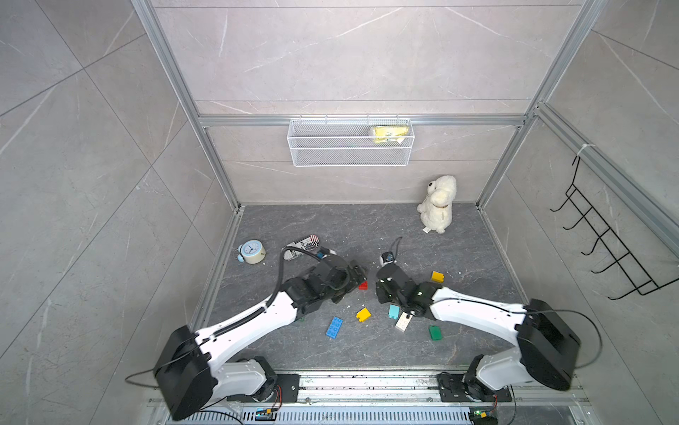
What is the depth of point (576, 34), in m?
0.734
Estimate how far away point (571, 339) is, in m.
0.457
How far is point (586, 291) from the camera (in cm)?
74.6
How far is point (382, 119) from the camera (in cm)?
91.0
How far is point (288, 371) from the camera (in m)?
0.790
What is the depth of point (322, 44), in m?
0.764
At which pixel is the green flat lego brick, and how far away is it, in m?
(436, 333), 0.843 m
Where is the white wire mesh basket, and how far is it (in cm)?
(373, 142), 91.4 cm
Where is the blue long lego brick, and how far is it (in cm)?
(334, 327), 85.4 cm
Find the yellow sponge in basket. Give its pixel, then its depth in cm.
(379, 130), 87.0 cm
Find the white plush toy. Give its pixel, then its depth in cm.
(435, 213), 107.3 cm
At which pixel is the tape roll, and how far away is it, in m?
(252, 251), 1.012 m
